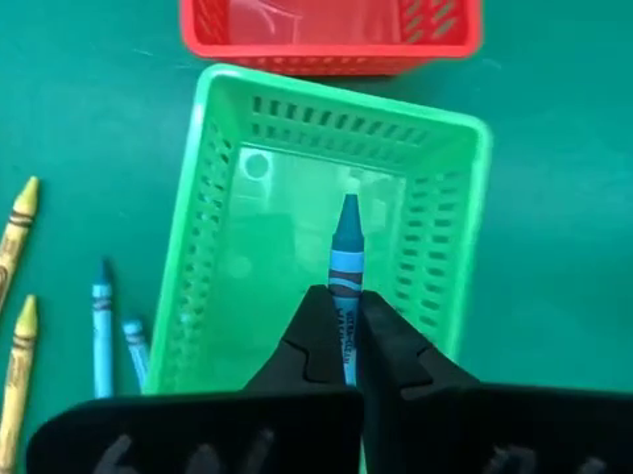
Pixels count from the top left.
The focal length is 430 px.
The estimated distance from the green basket @ (446, 237) to the blue crayon @ (346, 269) is 8.9 cm.
From where the picture was taken, point (181, 294) is about 16.2 cm away.
Looking through the camera, the green basket @ (446, 237) is about 17.6 cm away.
Going straight from point (404, 19) to point (183, 92) covers 11.3 cm.
Looking at point (41, 403) and the blue crayon @ (346, 269), the one further back is point (41, 403).
The estimated depth of point (183, 92) from the camera is 20.6 cm.
Along the camera's viewing axis, point (281, 158) is 20.9 cm out.
